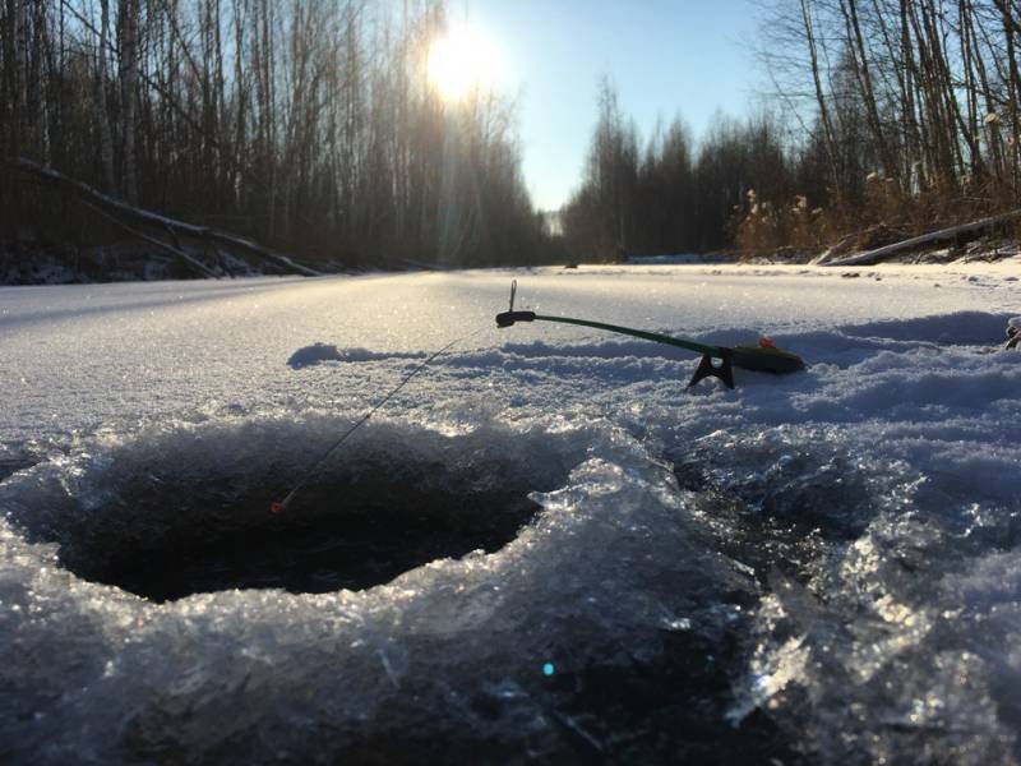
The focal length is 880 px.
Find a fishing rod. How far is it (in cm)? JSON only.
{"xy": [706, 367], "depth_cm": 68.9}
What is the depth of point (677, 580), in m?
0.412
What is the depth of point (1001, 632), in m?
0.353
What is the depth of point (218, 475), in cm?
58.5
